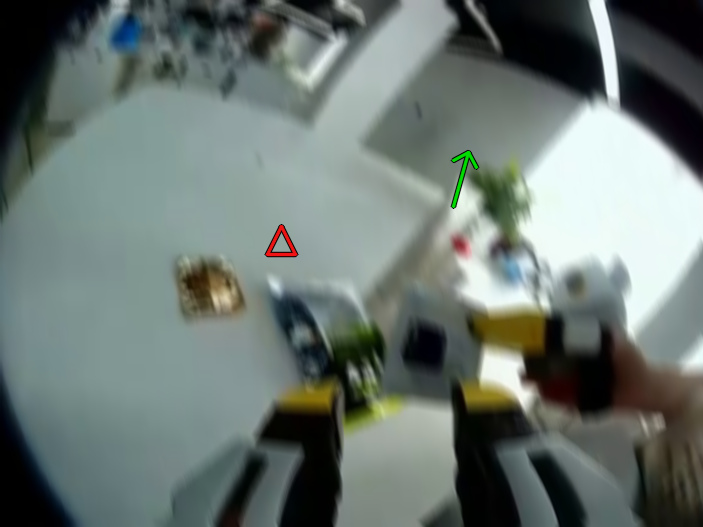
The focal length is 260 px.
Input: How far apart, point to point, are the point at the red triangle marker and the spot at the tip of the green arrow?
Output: 2.764 meters
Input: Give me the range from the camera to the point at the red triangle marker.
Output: 0.332 meters
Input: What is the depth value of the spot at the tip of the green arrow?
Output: 2.451 meters
